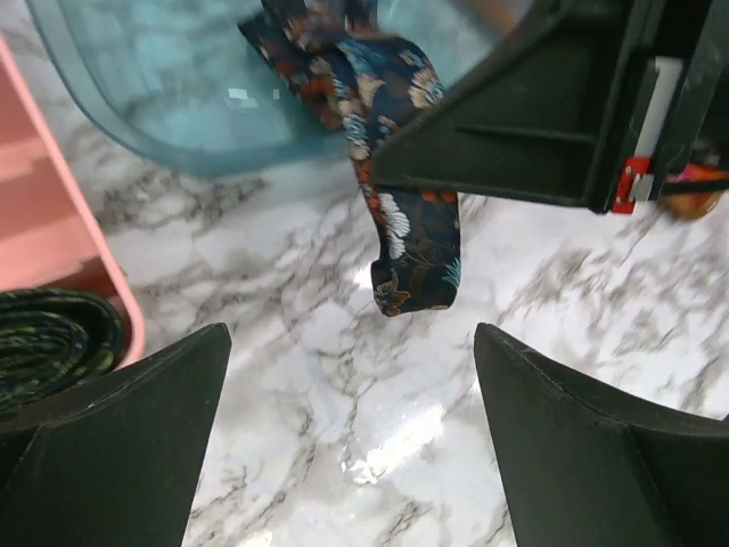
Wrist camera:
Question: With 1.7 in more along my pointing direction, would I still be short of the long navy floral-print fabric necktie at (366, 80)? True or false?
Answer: true

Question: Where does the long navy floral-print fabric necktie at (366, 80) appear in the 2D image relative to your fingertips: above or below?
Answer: In the 2D image, the long navy floral-print fabric necktie at (366, 80) is above the fingertips.

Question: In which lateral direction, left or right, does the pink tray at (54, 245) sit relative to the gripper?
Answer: Should be left.

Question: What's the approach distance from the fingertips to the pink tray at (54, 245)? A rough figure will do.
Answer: Looks like 12 cm.

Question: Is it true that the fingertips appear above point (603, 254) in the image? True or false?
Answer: False.

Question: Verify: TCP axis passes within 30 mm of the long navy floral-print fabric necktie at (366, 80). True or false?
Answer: false

